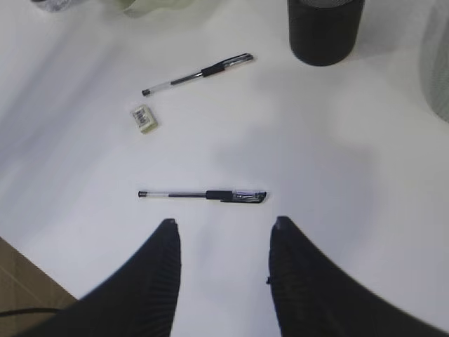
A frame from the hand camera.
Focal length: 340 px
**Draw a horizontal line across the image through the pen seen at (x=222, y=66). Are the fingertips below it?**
Yes.

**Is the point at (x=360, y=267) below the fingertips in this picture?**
Yes.

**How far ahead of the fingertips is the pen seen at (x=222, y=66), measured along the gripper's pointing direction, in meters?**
Around 0.347 meters.

